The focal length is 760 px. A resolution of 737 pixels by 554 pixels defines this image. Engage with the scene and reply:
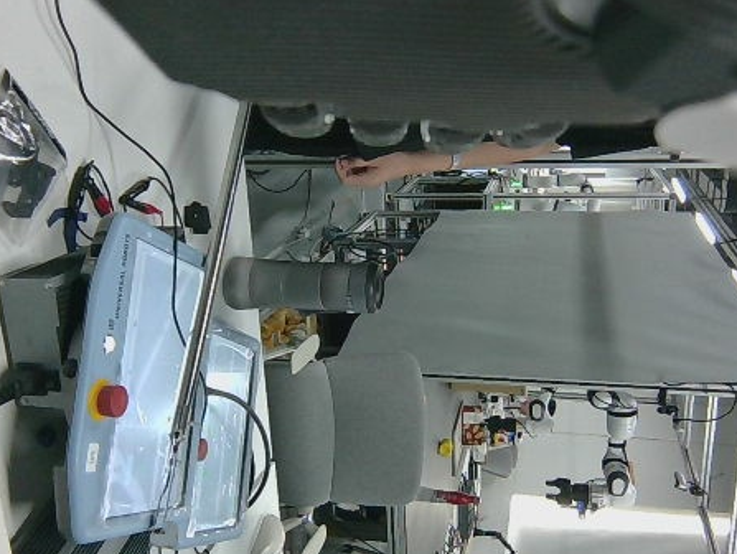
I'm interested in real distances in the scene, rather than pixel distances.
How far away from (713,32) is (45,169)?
73.6 centimetres

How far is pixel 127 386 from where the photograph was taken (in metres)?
0.709

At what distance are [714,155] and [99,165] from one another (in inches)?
31.60

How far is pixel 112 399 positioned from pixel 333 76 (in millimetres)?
638

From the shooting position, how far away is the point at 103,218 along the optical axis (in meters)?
0.822

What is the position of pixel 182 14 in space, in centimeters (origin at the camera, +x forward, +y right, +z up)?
(8.8, -2.1, 3.0)

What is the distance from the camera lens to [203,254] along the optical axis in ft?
3.094

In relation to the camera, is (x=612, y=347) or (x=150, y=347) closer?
(x=150, y=347)

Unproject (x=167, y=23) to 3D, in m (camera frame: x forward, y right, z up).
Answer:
(0.090, -0.023, 0.029)

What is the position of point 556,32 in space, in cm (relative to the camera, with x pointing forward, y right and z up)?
(8.2, 2.0, 2.6)

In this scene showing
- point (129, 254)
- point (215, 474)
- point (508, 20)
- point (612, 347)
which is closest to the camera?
point (508, 20)

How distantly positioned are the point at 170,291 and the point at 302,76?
72.9 centimetres

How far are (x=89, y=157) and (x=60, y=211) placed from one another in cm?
7.3

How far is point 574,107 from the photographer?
9.9 cm

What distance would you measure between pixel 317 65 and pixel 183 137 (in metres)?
0.951

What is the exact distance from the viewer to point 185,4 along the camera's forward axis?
8.6 cm

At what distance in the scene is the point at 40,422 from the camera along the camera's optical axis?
714mm

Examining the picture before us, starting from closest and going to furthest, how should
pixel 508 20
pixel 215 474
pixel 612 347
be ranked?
pixel 508 20
pixel 215 474
pixel 612 347

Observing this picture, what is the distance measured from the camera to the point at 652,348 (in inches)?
85.31

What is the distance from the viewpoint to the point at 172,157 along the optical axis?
0.973 m

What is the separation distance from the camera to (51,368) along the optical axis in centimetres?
67.2

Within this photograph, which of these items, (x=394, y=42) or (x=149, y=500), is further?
(x=149, y=500)
